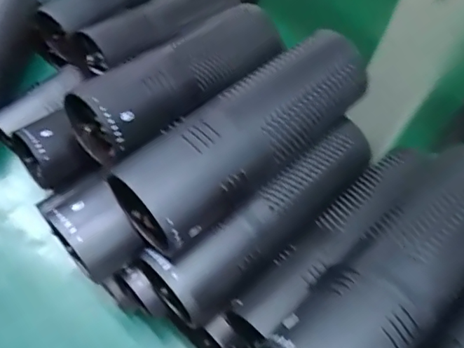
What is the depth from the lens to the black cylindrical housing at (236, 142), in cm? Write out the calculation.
Opposite edges: (130, 221), (358, 51)
Physical span parallel to the image plane ~ 16.5 cm
Span in the image = sqrt((358 - 130)**2 + (221 - 51)**2) = 284 px
Focal length ~ 500 px
Depth = focal length * physical span / span in the image = 500 * 16.5 / 284 = 29.0 cm
